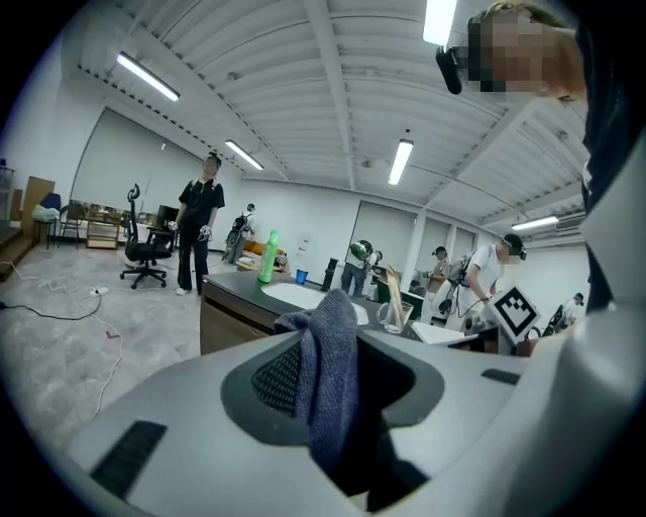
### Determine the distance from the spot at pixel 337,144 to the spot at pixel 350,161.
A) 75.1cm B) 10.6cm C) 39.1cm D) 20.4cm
C

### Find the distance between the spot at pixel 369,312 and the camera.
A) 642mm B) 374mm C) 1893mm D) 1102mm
A

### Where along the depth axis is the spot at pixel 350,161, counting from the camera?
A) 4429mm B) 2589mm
B

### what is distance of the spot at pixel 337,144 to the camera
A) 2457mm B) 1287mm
A

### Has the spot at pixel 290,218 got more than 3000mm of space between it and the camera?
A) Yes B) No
A

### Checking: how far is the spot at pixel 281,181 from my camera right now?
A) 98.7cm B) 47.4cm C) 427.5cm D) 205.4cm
C

